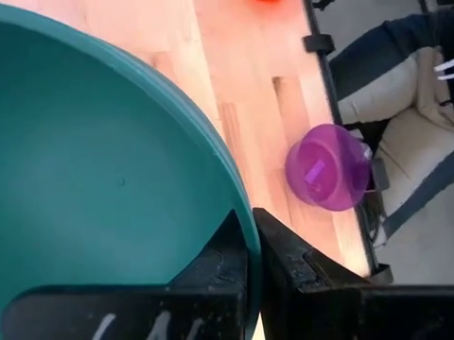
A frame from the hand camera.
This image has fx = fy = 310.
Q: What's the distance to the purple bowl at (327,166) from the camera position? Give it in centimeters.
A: 45.2 centimeters
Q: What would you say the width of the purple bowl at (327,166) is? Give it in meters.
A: 0.114 meters
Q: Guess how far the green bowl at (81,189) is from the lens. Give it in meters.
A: 0.132 meters
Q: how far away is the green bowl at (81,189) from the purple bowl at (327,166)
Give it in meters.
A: 0.386 meters
